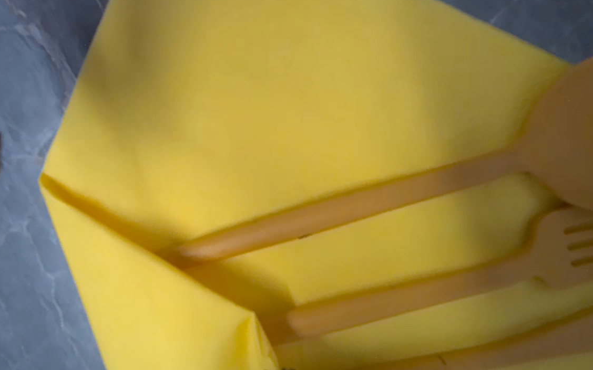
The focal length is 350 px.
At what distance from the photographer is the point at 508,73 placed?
0.364 ft

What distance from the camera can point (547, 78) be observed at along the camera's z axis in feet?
0.366

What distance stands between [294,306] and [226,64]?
0.073 m

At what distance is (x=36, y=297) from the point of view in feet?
0.368

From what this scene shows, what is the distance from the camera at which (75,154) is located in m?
0.108

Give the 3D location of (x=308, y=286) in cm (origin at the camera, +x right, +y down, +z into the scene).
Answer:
(0.4, 3.0, 11.1)

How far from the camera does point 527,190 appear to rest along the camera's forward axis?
11.2 cm

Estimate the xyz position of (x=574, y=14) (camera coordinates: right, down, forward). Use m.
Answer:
(0.083, -0.048, 0.113)

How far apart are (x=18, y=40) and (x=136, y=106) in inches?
1.77

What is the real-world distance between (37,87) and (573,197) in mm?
166

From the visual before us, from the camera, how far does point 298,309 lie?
0.362ft

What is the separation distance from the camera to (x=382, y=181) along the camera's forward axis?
0.109 m

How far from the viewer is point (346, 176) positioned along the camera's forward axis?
109mm

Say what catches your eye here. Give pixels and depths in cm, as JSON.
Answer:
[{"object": "paper napkin", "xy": [257, 78], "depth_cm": 10.7}, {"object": "fork", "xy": [584, 242], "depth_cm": 11.0}]

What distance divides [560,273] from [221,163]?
0.106 m
